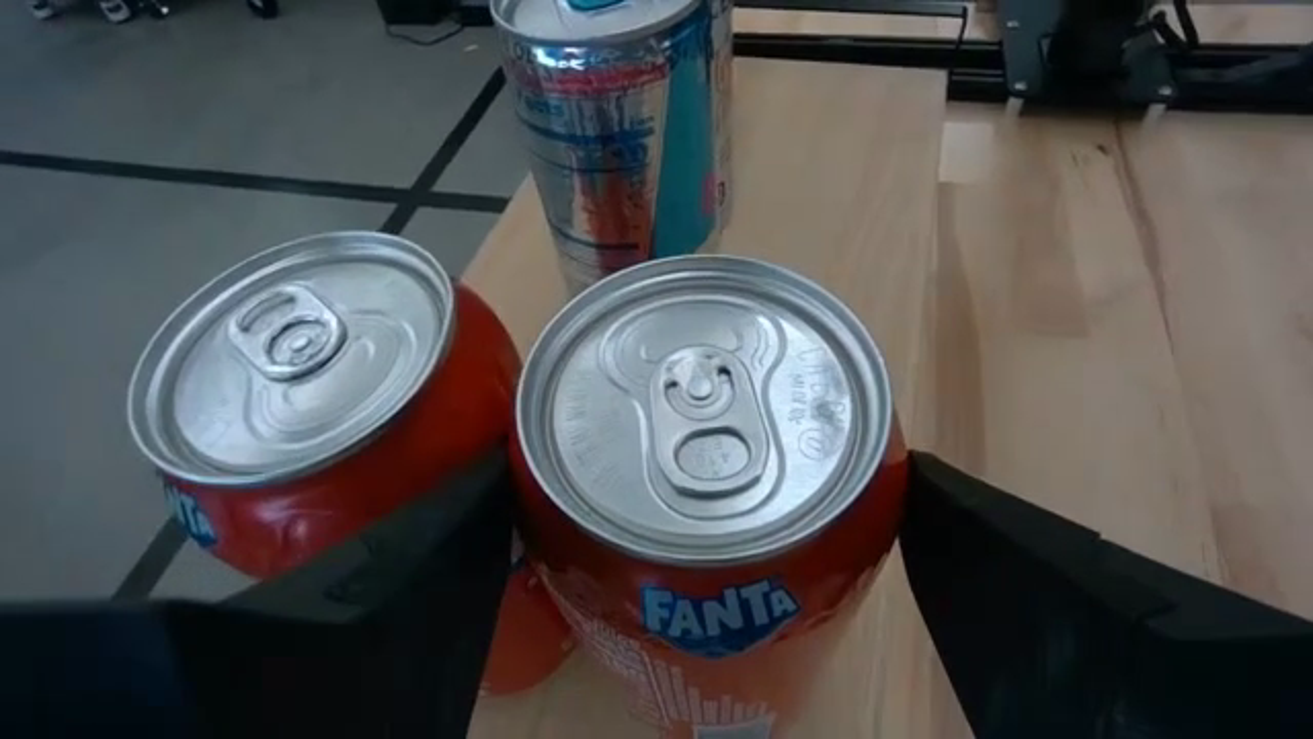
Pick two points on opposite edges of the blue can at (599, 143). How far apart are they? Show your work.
Physical size ≈ 4.9 cm
Endpoints: (528, 146), (716, 140)
Apparent size = √((716 - 528)² + (146 - 140)²) = 188 px
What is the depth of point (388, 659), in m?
0.063
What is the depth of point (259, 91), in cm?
233.8
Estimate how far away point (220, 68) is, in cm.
246.3
